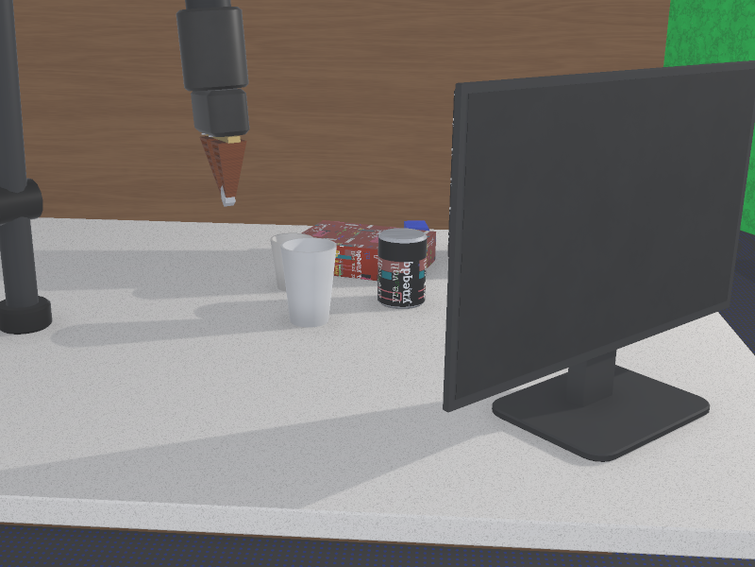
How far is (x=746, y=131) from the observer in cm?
113.7

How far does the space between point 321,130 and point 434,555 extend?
1028mm

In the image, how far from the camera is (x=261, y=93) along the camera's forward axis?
6.366ft

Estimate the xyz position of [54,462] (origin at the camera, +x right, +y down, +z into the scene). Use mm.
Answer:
(-331, 183, 954)

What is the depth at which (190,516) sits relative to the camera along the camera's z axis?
88.4cm

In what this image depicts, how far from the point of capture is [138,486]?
912 millimetres

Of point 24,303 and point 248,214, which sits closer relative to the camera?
point 24,303

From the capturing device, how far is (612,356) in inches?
42.81

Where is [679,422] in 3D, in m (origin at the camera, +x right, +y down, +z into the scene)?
(0.337, 0.156, 1.042)

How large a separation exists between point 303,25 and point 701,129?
103.4 cm

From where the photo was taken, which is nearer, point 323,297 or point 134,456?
point 134,456

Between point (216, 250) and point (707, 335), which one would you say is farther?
point (216, 250)

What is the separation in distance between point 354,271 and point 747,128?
0.669 m

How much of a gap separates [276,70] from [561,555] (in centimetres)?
129.6

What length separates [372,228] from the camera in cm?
166.5

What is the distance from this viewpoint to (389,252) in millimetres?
1392

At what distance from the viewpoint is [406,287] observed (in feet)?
4.604
